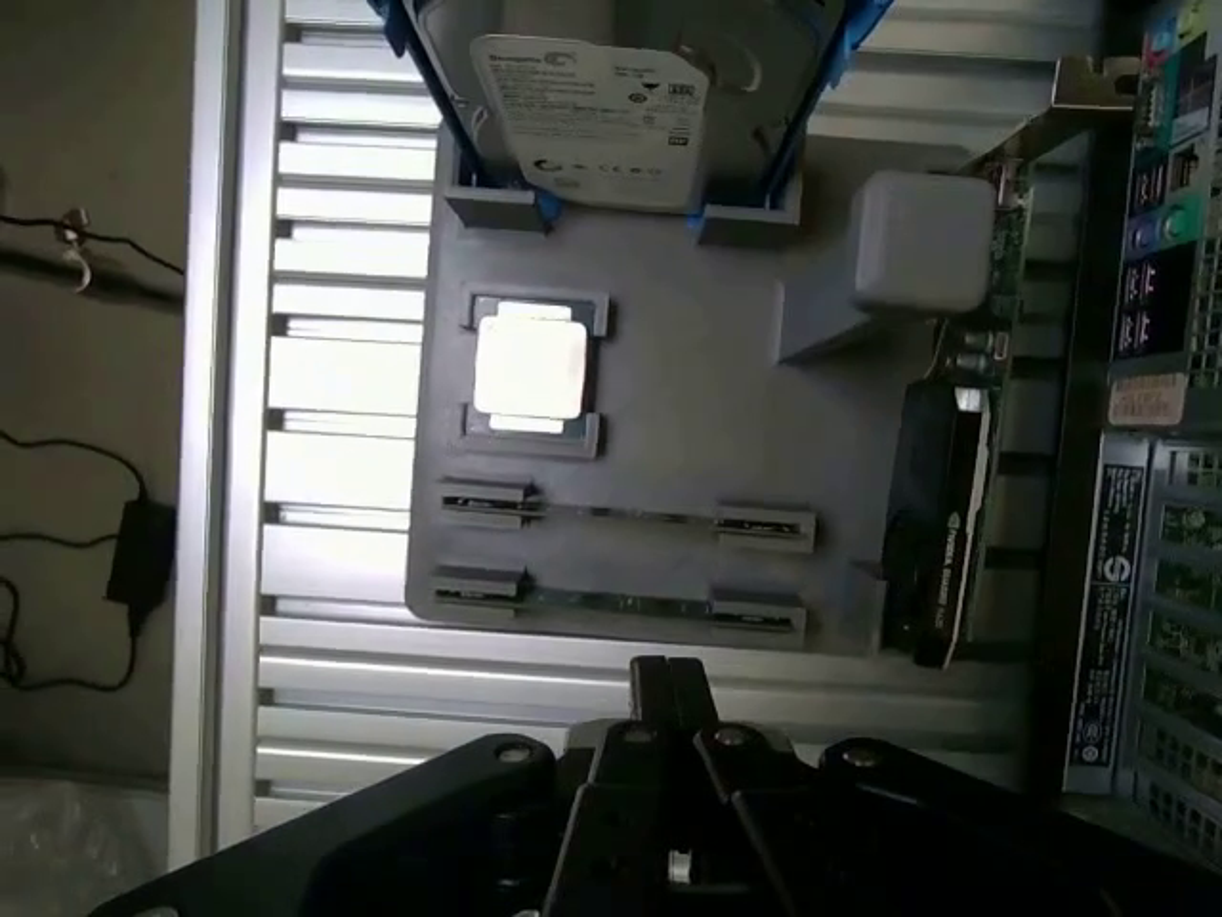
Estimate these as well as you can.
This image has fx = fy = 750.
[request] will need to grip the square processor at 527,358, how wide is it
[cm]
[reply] 4.3 cm.
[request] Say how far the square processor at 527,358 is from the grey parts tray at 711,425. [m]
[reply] 0.077 m.
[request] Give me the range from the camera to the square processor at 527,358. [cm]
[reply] 28.9 cm.
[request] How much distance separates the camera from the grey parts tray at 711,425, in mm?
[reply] 301 mm.
